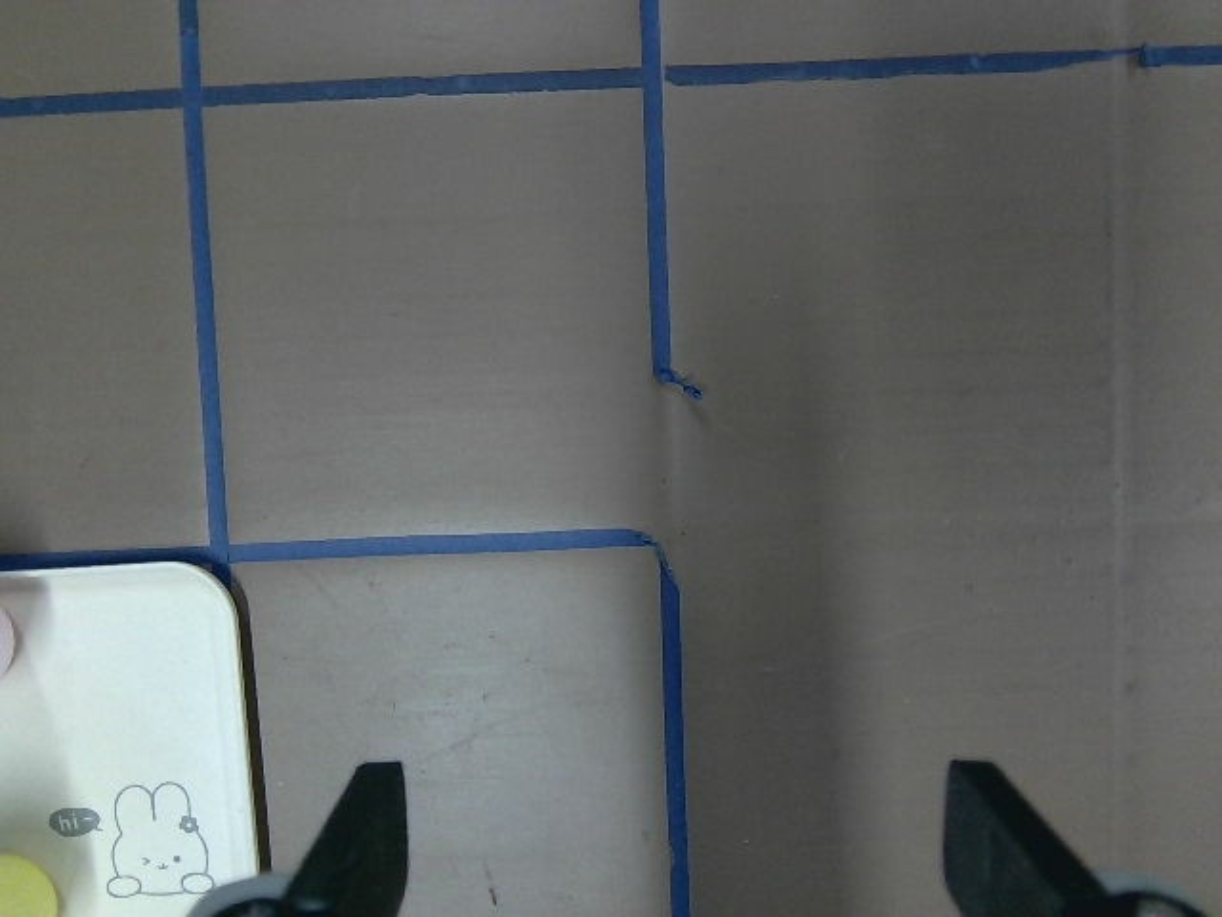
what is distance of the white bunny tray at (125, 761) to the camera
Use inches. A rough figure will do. 19 inches
